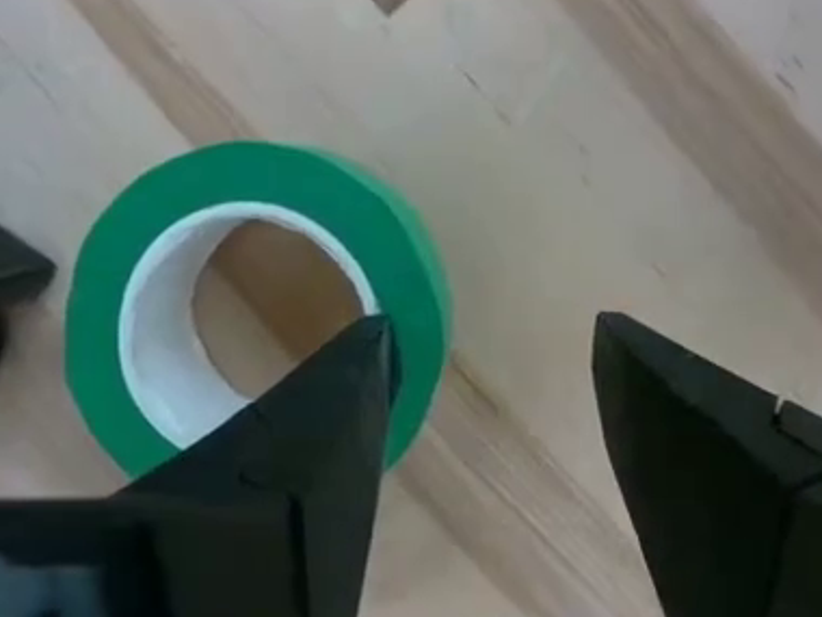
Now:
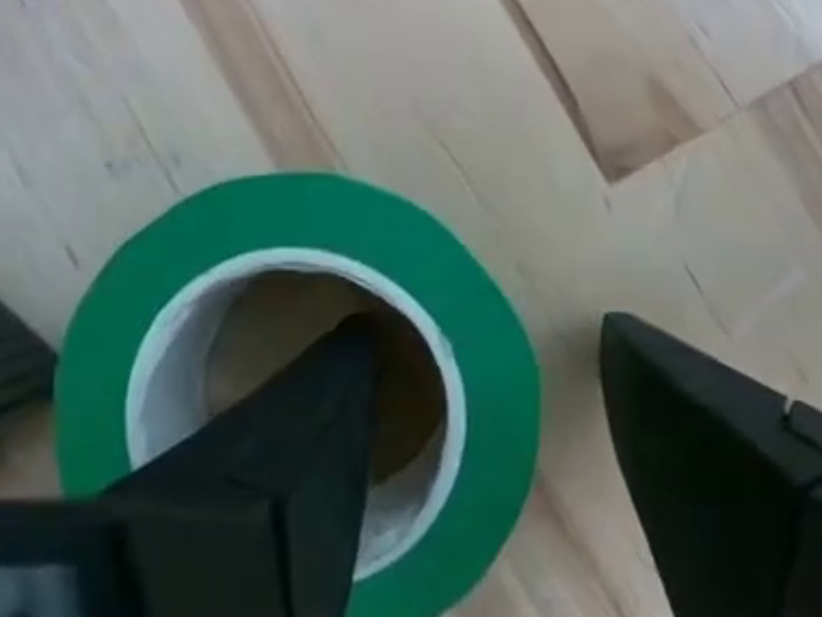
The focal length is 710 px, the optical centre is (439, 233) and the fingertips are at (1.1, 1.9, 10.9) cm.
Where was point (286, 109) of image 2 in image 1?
[119, 13]
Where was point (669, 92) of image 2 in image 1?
out of view
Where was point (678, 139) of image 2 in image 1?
out of view
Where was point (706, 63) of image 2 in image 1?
out of view
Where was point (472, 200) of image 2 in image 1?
[280, 55]
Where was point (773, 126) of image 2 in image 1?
out of view
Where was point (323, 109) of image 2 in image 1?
[148, 7]
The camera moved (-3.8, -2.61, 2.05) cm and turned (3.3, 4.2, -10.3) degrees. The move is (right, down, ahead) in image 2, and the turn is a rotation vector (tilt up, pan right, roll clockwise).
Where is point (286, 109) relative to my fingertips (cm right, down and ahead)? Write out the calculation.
In image 1: (119, 13)
Lens distortion: small
Corrected for the turn = (119, 13) rotated by (-3.3, -4.2, 10.3) degrees = (103, -9)
Disparity in x = 103 - 286 = -183 px
Pixels from centre = 103 - 439 = -336 px
Depth = (focal length · move right - pixels from centre · move ahead) / disparity = (710 · (-3.8) - (-336) · 2.05) / (-183) = (-2698 - (-688.8)) / (-183) = -2009.2 / (-183) = 11.0 cm
Right of the camera = (x - centre x) · depth / focal length = (286 - 439) · 11.0 / 710 = -2.4 cm
Down from the camera = (y - centre y) · depth / focal length = (109 - 233) · 11.0 / 710 = -1.9 cm
Offset = (right, down, depth) - fingertips = (-2.4, -1.9, 11.0) - (1.1, 1.9, 10.9) = (-3.5, -3.8, 0.1) cm
Between the fingers? no
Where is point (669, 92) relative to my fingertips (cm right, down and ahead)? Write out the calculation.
In image 1: out of view, so can't triangulate
Estimated depth ≈ 10.7 cm
Right of the camera = (x - centre x) · depth / focal length = (669 - 439) · 10.7 / 710 = 3.5 cm
Down from the camera = (y - centre y) · depth / focal length = (92 - 233) · 10.7 / 710 = -2.1 cm
Offset = (right, down, depth) - fingertips = (3.5, -2.1, 10.7) - (1.1, 1.9, 10.9) = (2.4, -4.0, -0.2) cm
Between the fingers? no
